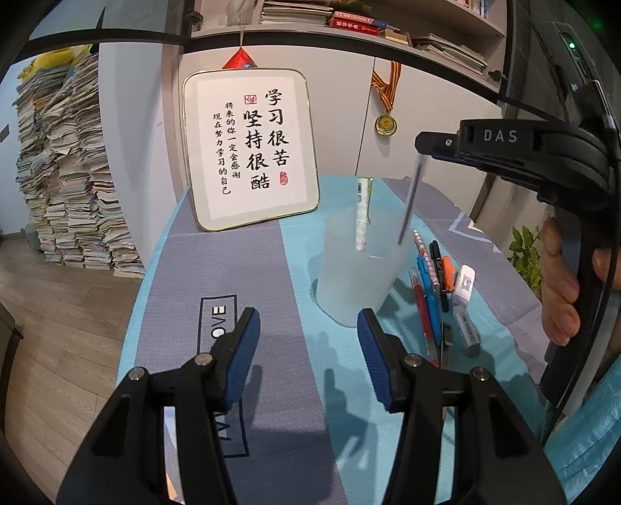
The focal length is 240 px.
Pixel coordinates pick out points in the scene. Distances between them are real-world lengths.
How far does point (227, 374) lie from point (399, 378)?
5.9 centimetres

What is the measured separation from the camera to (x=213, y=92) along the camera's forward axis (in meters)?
0.26

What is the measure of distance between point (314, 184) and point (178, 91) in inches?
19.39

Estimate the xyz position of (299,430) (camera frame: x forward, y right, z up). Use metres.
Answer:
(0.145, -0.009, -0.134)

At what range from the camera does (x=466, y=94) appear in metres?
0.51

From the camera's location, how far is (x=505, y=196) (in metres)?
0.69

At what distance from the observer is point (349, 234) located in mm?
213

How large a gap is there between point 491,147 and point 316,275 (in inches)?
8.83

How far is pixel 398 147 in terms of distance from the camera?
0.64 metres

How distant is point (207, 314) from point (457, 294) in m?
0.29

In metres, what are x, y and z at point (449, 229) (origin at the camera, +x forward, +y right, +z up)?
(0.388, 0.256, 0.045)

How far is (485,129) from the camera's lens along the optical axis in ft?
0.24

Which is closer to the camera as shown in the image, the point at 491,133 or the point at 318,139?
the point at 491,133

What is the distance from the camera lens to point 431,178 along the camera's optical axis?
0.71m

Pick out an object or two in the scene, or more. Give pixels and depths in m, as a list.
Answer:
- frosted plastic cup (358, 280): 0.181 m
- tabletop (271, 271): 0.272 m

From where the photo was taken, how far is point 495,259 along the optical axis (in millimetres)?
335

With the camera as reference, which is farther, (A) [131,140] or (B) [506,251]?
(B) [506,251]
